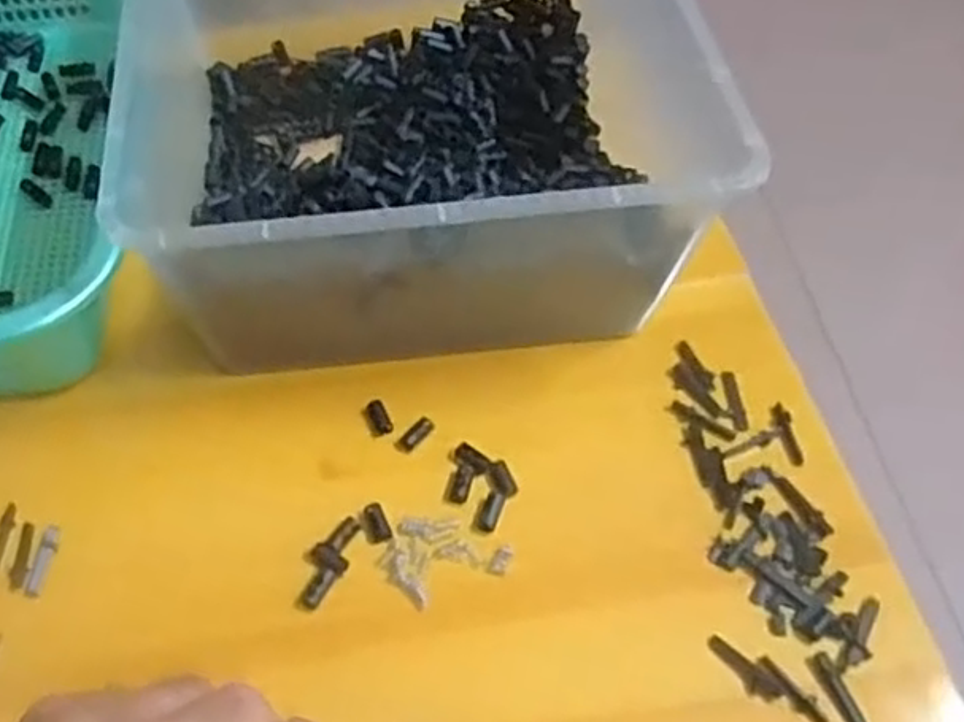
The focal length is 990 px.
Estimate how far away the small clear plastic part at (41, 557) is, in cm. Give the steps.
Edge pixels: (55, 526), (29, 596)
Actual size: about 3.6 cm
Apparent size = sqrt((55 - 29)^2 + (596 - 526)^2) = 75 px
Distance from the camera = focal length * actual size / apparent size = 990 * 3.6 / 75 = 47.5 cm
